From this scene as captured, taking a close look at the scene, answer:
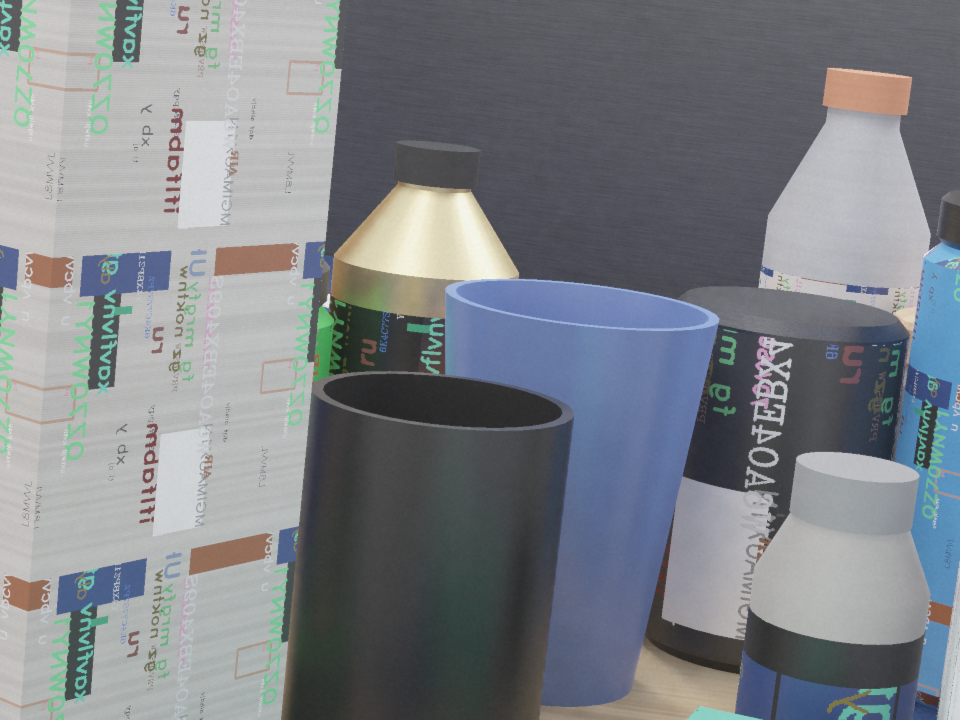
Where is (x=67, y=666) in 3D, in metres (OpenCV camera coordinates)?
(-0.073, 0.054, 0.394)

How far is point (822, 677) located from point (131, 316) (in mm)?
221

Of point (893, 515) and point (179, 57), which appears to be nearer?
point (179, 57)

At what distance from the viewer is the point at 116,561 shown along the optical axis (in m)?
0.398

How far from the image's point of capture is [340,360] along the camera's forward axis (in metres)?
0.786

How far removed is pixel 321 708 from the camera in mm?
554

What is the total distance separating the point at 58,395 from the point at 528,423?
22.4 centimetres

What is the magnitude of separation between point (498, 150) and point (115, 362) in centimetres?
104.2

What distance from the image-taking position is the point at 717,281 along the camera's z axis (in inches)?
54.67

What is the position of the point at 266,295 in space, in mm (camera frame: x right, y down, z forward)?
(-40, -12, 416)

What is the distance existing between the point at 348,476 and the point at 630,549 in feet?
0.385

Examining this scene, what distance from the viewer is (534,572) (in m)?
0.553

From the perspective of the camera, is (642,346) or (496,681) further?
(642,346)

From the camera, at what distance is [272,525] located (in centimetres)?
43.0

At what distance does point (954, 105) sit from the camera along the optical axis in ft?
4.363

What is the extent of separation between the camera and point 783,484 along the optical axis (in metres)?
0.668
